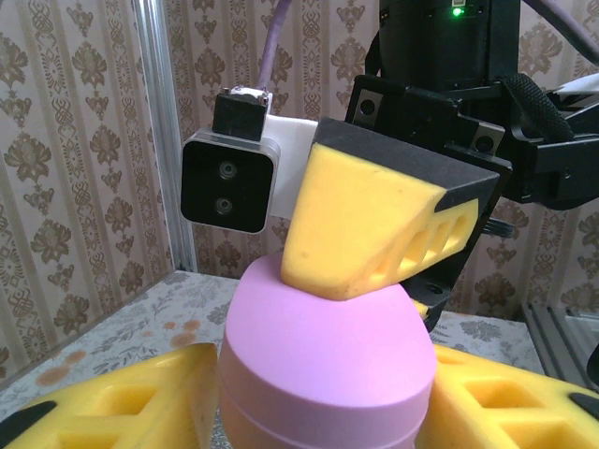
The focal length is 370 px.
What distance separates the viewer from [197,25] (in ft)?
2.307

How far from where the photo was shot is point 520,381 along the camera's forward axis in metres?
0.066

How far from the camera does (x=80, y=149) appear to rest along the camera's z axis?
24.41 inches

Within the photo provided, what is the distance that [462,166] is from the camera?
0.329ft

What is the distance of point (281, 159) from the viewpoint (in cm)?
17.8

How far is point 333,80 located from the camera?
0.653 m

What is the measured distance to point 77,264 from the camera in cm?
63.3

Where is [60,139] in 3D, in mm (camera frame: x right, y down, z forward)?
(-393, -138, 585)

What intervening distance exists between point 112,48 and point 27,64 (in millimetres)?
169

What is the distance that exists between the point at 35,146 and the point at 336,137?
62.0 centimetres

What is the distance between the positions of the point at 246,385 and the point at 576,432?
5.1 cm

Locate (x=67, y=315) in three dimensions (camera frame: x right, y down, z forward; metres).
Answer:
(-0.405, 0.156, 0.623)

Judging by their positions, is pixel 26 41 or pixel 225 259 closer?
pixel 26 41

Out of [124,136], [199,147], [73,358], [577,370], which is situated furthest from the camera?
[124,136]

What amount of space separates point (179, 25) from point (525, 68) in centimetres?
62.8

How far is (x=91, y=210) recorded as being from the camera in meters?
0.650

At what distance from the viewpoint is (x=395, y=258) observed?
81 millimetres

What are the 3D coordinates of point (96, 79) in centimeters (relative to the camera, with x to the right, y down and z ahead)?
(-36.3, -25.8, 63.7)

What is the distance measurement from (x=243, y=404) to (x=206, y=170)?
12.0 centimetres

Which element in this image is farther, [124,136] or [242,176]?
[124,136]

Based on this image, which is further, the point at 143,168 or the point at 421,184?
the point at 143,168

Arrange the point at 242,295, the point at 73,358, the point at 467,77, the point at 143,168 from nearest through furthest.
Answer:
the point at 242,295 → the point at 467,77 → the point at 73,358 → the point at 143,168

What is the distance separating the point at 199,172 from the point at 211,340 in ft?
1.592
